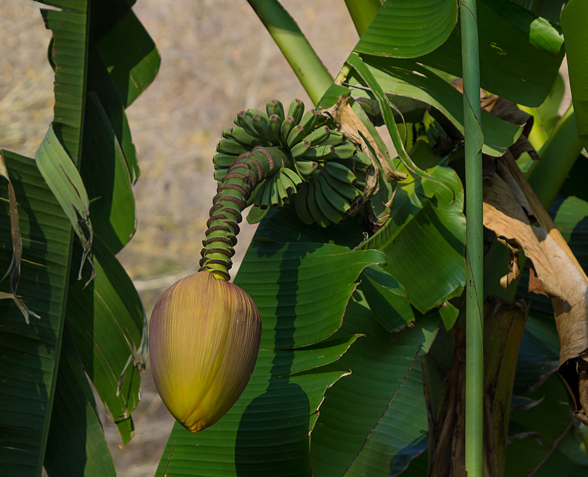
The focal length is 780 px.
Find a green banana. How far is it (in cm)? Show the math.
Location: (315, 205)
Endpoints: (310, 183), (321, 226)
Size in the image = √((321 − 310)² + (226 − 183)²) = 44 px
Physical size ≈ 6.3 cm
Distance from the camera = focal length × physical size ÷ size in the image = 780 × 6.3 ÷ 44 = 111.7 cm
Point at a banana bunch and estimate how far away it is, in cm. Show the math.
Location: (300, 163)
Endpoints: (228, 128), (360, 196)
Size in the image = √((360 − 228)² + (196 − 128)²) = 148 px
Physical size ≈ 19.6 cm
Distance from the camera = focal length × physical size ÷ size in the image = 780 × 19.6 ÷ 148 = 103.3 cm
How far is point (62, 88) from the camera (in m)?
1.277
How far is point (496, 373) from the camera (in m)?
1.201
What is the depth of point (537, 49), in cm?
109.9
